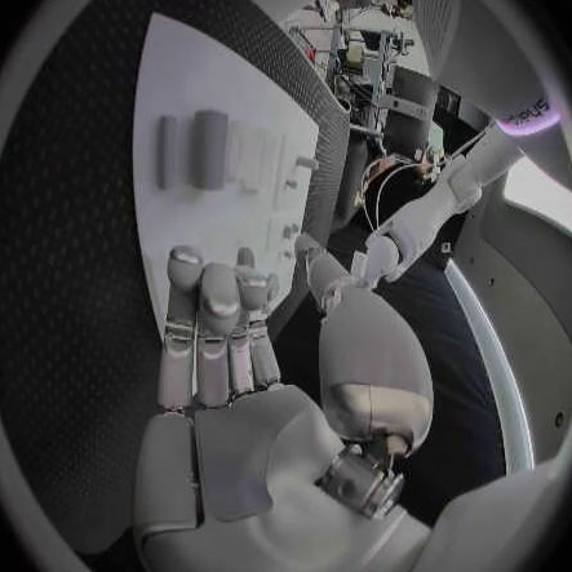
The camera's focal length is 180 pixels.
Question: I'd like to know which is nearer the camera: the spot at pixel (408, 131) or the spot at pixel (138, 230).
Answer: the spot at pixel (138, 230)

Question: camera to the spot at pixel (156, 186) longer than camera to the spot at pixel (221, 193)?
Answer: no

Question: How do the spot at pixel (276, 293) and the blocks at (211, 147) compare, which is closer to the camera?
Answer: the blocks at (211, 147)

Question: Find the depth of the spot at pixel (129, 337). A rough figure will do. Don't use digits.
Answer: one hundred thirty-six millimetres

